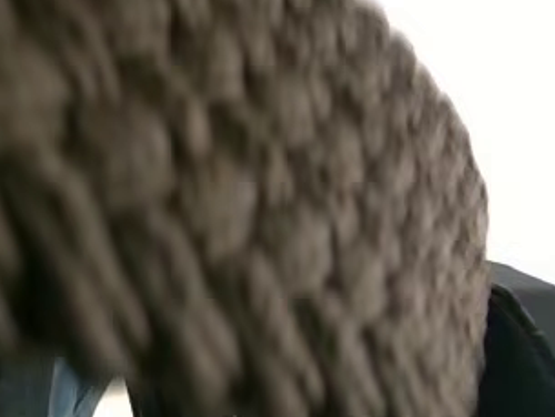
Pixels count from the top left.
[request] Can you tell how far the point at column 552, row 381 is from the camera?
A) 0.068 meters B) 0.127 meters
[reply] A
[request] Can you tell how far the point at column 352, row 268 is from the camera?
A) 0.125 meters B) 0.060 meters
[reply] B
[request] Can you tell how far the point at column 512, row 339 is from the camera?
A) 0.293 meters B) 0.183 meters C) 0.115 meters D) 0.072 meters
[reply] D
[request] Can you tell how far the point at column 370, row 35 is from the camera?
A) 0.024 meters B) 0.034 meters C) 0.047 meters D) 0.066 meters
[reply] D
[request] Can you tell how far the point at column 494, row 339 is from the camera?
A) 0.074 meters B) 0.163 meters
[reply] A
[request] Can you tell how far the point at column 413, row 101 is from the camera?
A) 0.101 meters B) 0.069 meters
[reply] B
